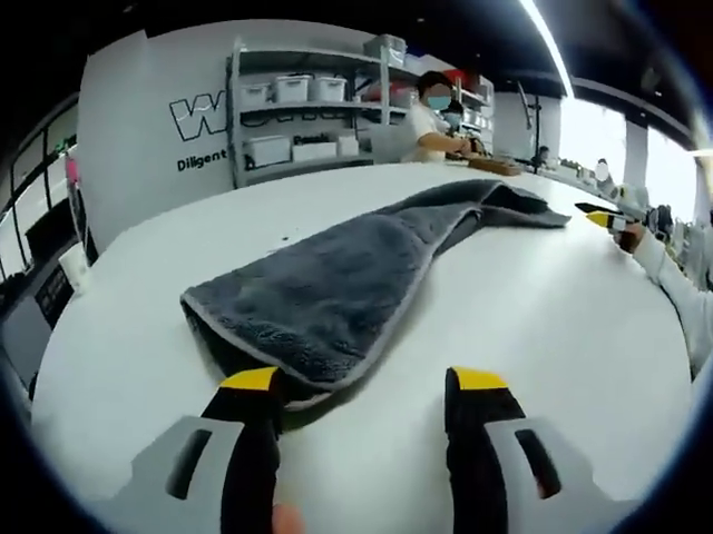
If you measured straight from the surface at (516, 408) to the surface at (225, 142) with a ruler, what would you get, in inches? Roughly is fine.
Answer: Looks like 103 inches.
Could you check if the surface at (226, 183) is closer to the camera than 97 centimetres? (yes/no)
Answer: No
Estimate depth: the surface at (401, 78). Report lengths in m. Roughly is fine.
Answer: Looks like 2.31 metres.
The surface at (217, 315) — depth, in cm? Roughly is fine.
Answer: The camera is 15 centimetres from the surface at (217, 315).
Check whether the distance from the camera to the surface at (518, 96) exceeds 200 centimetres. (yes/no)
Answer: Yes
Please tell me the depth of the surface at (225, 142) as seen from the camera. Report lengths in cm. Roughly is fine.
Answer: It's roughly 185 centimetres from the lens.
